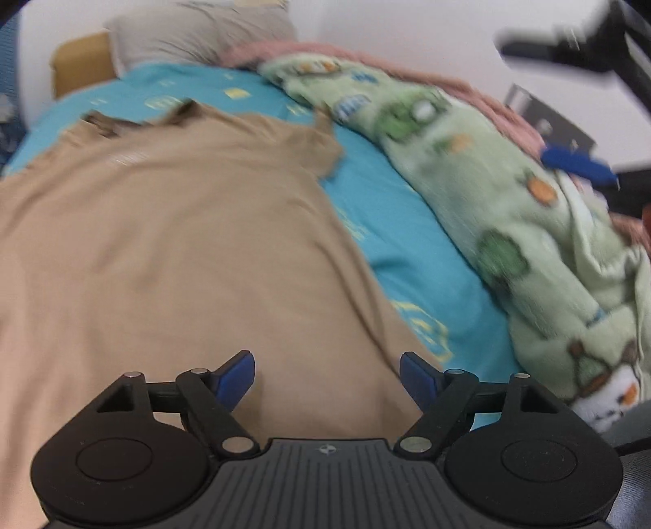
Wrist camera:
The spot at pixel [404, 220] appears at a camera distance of 400 mm.
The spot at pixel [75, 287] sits 183 mm from the camera.
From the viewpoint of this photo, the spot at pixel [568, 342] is 236 mm away.
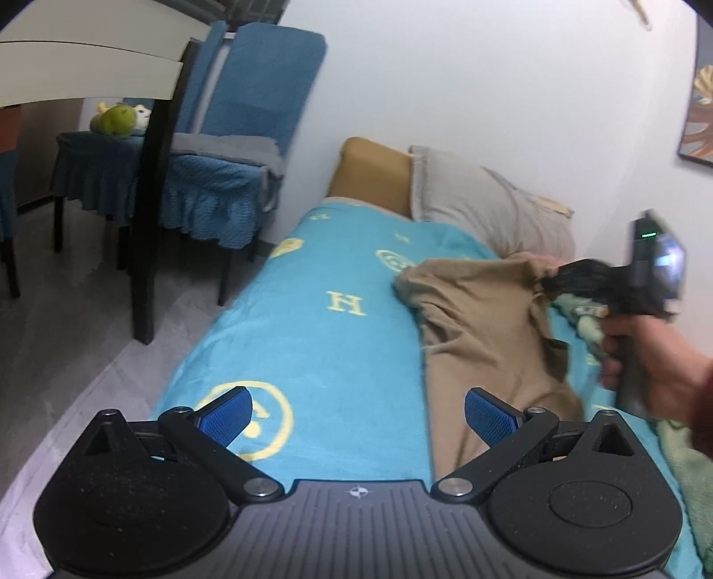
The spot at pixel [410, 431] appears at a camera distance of 251 mm.
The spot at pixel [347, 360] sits 301 mm from the camera.
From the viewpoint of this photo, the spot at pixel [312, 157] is 1094 mm away.
